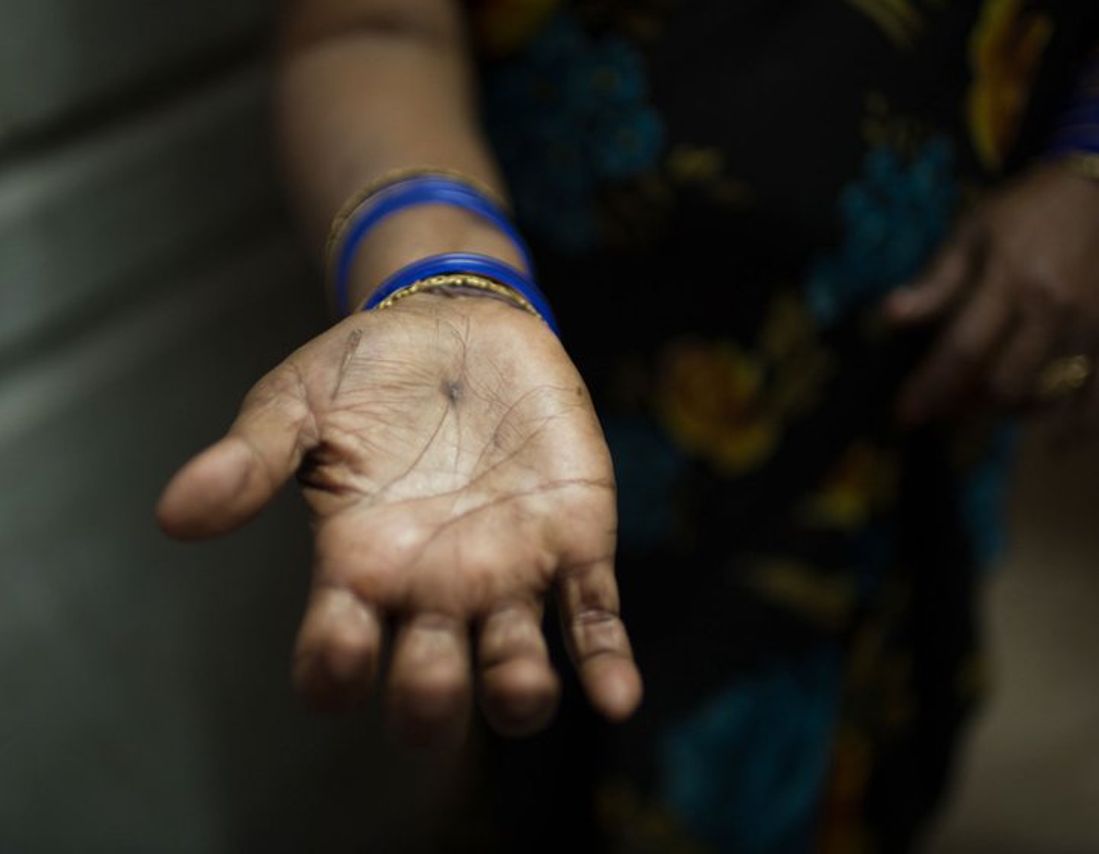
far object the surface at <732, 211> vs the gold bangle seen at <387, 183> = The surface at <732, 211>.
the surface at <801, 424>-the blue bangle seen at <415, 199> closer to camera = The blue bangle seen at <415, 199>.
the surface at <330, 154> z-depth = 0.661 m.
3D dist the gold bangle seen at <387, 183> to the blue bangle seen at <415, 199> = 0.014 m.
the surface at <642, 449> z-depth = 0.801 m.
